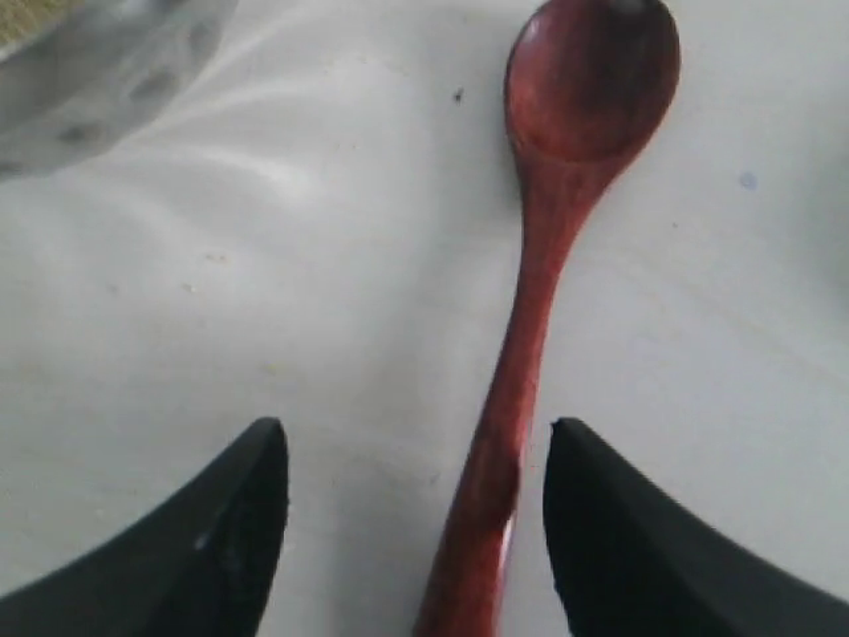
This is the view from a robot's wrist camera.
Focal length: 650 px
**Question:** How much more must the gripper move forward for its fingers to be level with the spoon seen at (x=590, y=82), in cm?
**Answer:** 6.7 centimetres

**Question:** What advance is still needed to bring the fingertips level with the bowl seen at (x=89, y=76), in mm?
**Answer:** 38 millimetres

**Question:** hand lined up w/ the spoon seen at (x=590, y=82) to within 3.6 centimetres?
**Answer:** nope

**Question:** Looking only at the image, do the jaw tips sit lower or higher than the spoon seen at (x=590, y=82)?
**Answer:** lower

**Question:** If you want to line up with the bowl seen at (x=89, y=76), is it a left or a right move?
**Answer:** left

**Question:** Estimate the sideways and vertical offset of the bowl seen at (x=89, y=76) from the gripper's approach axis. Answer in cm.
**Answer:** left: 6.5 centimetres and up: 6.6 centimetres

